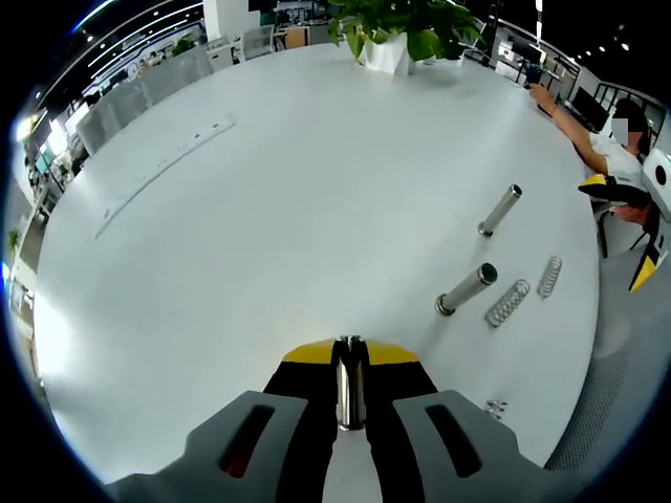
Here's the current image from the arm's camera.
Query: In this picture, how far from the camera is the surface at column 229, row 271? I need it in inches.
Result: 6.1 inches
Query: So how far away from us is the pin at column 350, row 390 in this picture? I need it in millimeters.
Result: 103 millimeters
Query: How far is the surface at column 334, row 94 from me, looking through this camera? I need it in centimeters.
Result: 32.4 centimeters
